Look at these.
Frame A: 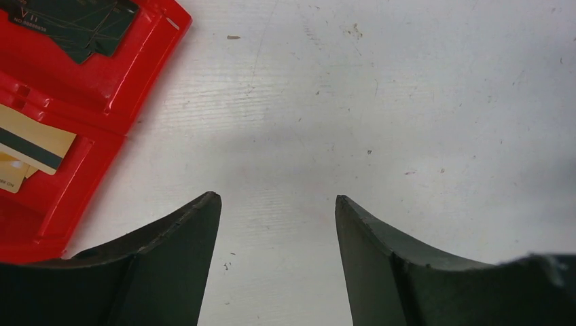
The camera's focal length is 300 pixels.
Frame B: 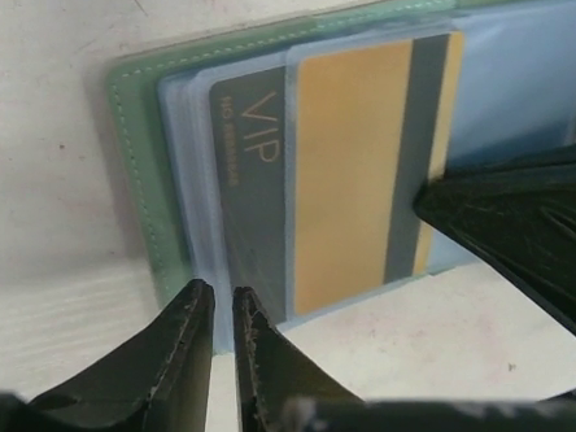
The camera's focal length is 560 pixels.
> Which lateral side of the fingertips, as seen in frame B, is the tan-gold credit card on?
Right.
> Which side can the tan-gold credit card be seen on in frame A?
Left.
